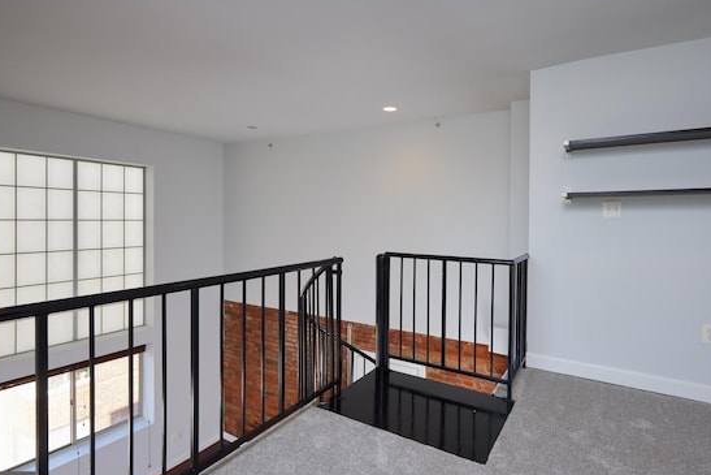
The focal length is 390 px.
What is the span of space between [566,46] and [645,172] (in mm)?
963

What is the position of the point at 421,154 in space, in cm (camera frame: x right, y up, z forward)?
(76, 96, 446)

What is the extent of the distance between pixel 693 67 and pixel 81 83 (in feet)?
14.7

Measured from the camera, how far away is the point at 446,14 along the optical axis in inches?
81.3

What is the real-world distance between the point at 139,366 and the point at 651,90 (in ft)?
19.9

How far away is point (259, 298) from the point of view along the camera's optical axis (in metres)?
5.95

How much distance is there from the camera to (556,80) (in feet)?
9.08

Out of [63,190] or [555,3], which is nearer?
[555,3]

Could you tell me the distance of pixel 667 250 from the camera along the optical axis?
2464 millimetres

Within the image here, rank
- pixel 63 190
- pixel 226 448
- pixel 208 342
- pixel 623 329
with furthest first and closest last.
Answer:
pixel 208 342 > pixel 63 190 > pixel 623 329 > pixel 226 448

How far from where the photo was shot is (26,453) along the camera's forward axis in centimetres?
435

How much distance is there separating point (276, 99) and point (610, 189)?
2860 millimetres

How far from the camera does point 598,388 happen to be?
8.47 feet

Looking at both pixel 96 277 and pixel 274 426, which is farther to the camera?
pixel 96 277

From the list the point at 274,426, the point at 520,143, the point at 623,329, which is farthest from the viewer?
the point at 520,143

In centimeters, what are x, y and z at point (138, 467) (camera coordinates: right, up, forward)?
(-263, -279, 492)

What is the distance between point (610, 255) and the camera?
2.63 m

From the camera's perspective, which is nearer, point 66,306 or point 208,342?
point 66,306

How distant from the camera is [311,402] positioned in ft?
7.87

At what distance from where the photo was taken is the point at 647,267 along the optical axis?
8.28 ft

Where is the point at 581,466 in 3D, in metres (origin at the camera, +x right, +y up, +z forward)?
(1.03, -1.04, 1.81)

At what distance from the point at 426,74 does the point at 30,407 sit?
5.22m

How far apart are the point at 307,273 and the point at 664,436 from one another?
4123 millimetres
